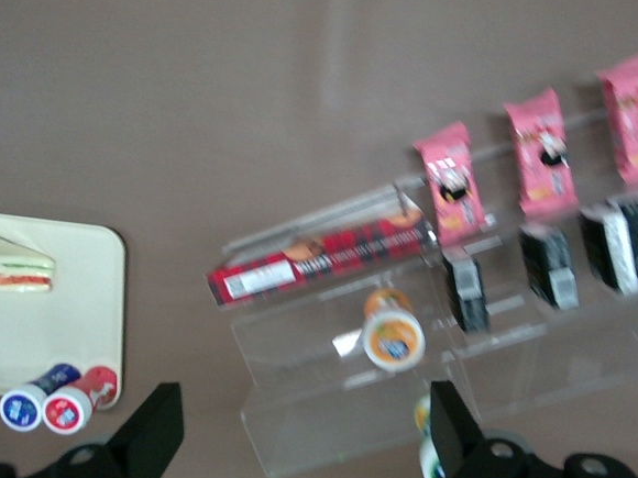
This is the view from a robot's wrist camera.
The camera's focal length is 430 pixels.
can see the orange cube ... False.
